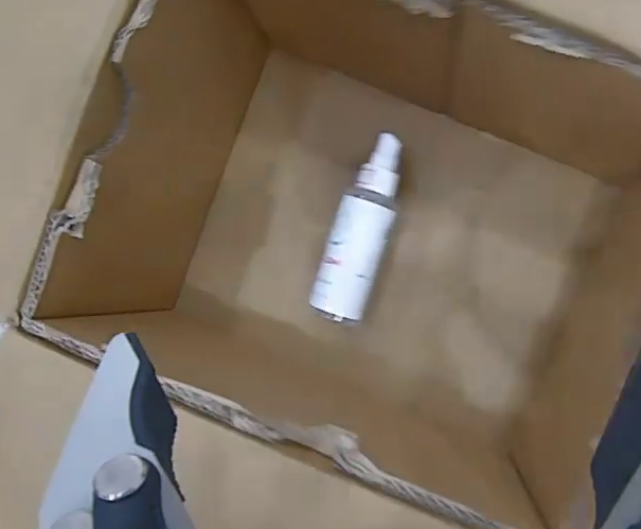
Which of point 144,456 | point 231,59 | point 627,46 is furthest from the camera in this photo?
point 231,59

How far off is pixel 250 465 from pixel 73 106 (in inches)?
7.48

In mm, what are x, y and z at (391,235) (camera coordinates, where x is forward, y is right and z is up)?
(388, 50, 17)

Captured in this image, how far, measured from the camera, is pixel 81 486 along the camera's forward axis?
8.9 centimetres

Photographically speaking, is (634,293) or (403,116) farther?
(403,116)

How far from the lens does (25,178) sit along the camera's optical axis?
0.895 ft

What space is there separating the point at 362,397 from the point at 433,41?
239 mm

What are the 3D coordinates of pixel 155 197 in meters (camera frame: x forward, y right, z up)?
(0.347, -0.104, 0.039)

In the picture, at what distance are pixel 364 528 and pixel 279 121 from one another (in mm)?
292

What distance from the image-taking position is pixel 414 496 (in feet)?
0.784

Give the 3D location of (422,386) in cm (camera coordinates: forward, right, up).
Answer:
(38.2, 7.3, -9.6)

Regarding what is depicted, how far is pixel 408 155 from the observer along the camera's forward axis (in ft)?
1.265

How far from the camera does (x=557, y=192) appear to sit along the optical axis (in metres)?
0.364

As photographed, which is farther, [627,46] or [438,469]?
[438,469]

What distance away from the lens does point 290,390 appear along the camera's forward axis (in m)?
0.320

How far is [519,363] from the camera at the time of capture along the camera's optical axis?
0.368 m

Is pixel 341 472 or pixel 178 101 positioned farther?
pixel 178 101

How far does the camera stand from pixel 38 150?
0.891 ft

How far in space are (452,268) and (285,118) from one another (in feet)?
0.562

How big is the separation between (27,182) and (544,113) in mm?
282

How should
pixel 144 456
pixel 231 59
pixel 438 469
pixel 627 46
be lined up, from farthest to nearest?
pixel 231 59 > pixel 438 469 > pixel 627 46 > pixel 144 456

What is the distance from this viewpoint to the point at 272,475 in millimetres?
241

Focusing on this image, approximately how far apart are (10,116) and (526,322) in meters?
0.333
